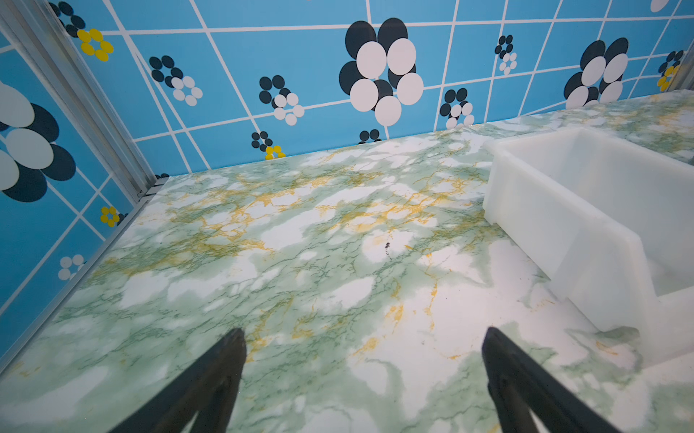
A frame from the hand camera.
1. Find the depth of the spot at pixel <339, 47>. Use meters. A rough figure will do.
0.41
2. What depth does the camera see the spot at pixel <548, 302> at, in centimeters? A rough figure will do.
20
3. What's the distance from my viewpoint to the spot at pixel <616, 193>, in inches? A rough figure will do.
9
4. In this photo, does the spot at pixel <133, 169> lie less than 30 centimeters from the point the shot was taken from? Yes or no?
No.
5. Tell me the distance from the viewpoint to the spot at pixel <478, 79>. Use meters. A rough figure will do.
0.50
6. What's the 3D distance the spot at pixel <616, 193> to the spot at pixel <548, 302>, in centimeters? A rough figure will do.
14
